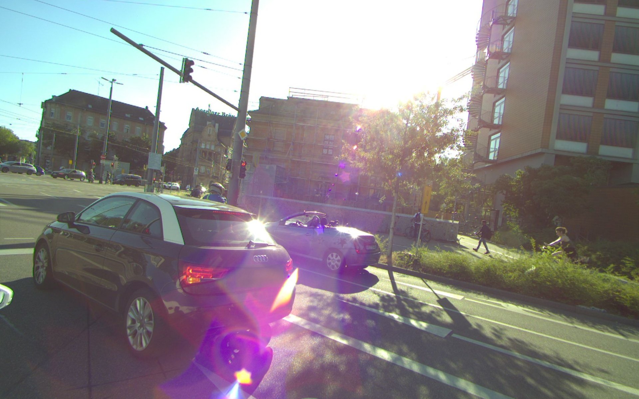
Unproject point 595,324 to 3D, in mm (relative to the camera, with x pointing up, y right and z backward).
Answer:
(-2280, 5629, -6722)

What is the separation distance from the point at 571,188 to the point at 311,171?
24.8 meters

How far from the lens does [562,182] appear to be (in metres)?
22.5

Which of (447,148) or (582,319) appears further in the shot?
(447,148)

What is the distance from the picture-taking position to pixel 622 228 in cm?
2305

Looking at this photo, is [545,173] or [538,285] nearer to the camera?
[538,285]

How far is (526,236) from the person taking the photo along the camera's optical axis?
77.2 feet

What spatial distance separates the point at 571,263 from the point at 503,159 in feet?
89.3

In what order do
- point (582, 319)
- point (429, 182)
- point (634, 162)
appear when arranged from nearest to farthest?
point (582, 319)
point (429, 182)
point (634, 162)

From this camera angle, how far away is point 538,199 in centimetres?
2319

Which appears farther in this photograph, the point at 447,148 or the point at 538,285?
the point at 447,148

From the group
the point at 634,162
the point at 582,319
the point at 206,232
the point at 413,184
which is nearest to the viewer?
the point at 206,232

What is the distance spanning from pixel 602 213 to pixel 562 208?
5479 millimetres

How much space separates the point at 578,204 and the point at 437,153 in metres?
18.0

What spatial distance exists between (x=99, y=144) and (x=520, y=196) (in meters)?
80.8

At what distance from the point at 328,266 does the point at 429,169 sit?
4.17 m

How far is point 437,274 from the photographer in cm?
971

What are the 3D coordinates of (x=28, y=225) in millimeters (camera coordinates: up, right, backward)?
(-448, -7985, -8965)

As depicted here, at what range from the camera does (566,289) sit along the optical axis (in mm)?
7927

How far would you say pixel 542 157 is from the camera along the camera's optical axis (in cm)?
2692

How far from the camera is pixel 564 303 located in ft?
25.9

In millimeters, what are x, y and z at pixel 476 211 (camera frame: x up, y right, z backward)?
(-356, 16884, -35561)

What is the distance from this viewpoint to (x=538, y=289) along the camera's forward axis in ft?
27.3
